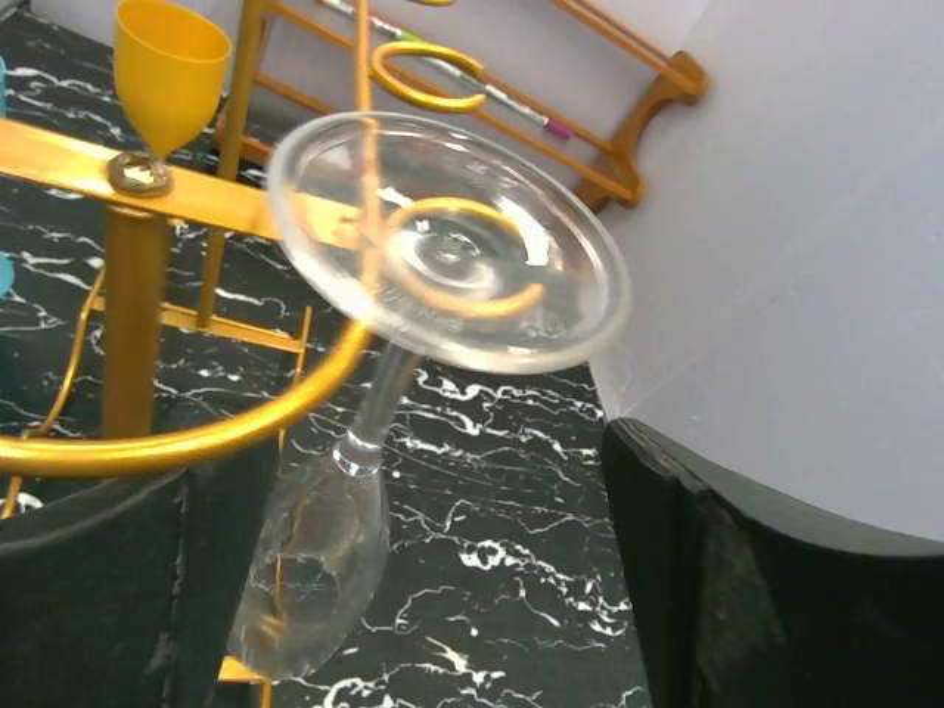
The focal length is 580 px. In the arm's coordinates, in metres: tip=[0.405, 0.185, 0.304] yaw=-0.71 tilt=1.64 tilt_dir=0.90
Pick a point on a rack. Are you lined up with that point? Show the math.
Rack: pixel (136, 310)
Going straight down, the gripper lands at: (441, 424)
Gap right in the picture ≈ -0.073 m
Gap up in the picture ≈ -0.004 m
Picture right, in the arm's axes = (cos(yaw), sin(yaw)) = (cos(-0.71), sin(-0.71)) = (0.758, -0.652)
Picture up, in the arm's axes = (-sin(yaw), cos(yaw)) = (0.652, 0.758)
Move = gap right · picture right + gap up · picture up = -0.073 · (0.758, -0.652) + (-0.004) · (0.652, 0.758) = (-0.058, 0.045) m
Target = tip + move = (0.405, 0.185) + (-0.058, 0.045) = (0.347, 0.230) m
Distance to move = √((-0.058)² + 0.045²) = 0.073 m
Lined up (within 0.02 m)? 0.073 ≥ 0.02, so no
